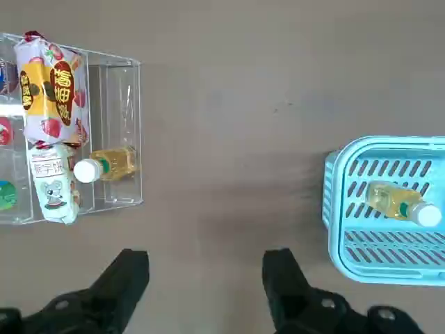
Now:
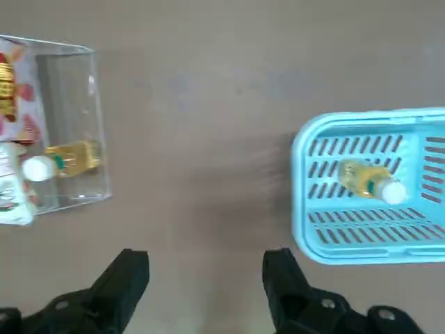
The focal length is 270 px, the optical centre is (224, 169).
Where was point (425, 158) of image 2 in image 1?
out of view
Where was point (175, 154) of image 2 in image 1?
[209, 166]
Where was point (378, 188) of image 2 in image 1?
[412, 211]
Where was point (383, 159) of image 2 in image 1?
[411, 183]
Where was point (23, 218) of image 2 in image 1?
[67, 217]
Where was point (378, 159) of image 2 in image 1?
[406, 183]
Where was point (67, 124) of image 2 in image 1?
[108, 130]
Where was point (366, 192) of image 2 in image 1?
[398, 214]
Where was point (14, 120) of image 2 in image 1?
[69, 123]
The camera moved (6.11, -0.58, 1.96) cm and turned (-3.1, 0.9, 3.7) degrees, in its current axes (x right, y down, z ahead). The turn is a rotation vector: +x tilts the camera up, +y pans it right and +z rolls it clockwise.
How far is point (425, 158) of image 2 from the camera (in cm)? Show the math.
Same point in image 1: out of view, so can't triangulate
Estimated depth ~ 53.1 cm
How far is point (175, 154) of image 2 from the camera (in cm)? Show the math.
Same point in image 1: (209, 166)
Lens distortion: small
With the camera's turn undone = (209, 166) rotated by (3.1, -0.9, -3.7) degrees = (204, 152)
Parallax in x = 204 - 175 = 29 px
Pixels from centre = 204 - 224 = -20 px
Depth = (focal length * move right - pixels from centre * move ahead) / parallax = (270 * 6.11 - (-20) * 1.96) / 29 = (1649.7 - (-39.2)) / 29 = 1688.9 / 29 = 58.2 cm
